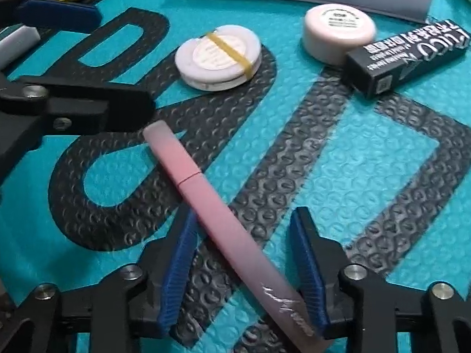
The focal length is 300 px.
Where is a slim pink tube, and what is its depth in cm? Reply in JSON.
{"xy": [280, 300], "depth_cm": 9.7}
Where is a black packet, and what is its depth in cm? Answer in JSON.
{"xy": [375, 67], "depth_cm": 15.2}
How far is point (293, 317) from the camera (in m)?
0.093
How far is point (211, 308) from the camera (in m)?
0.106
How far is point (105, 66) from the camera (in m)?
0.203
